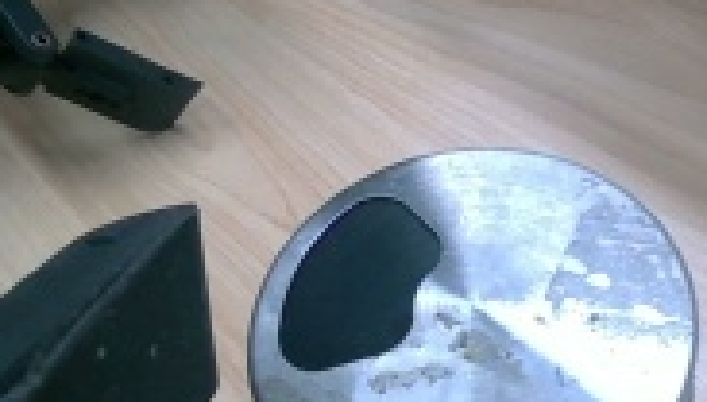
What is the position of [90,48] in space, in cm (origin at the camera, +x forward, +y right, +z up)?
(26.0, -7.4, 4.5)

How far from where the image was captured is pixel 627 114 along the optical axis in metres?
0.24

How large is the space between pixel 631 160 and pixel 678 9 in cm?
7.2

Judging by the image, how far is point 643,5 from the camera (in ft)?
0.90

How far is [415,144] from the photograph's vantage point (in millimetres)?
250

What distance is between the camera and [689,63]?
253 millimetres

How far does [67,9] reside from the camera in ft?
1.07

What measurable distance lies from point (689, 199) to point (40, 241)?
18.0 cm

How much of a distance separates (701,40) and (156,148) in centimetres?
17.5

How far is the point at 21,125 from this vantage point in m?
0.29

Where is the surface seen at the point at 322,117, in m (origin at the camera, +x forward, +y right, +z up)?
(0.264, -0.008, 0.026)

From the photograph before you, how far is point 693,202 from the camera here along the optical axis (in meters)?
0.22

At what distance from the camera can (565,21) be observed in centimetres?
27.5

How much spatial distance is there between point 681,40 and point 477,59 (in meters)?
0.07

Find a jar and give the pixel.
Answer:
(473, 380)
